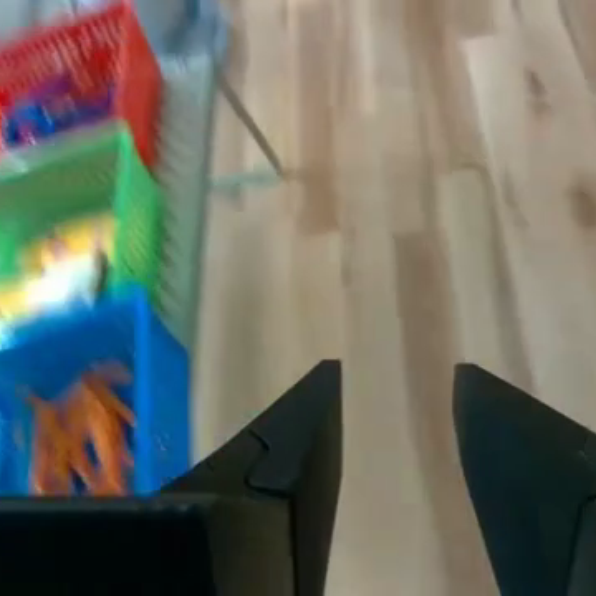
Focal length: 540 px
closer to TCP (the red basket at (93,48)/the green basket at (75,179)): the green basket
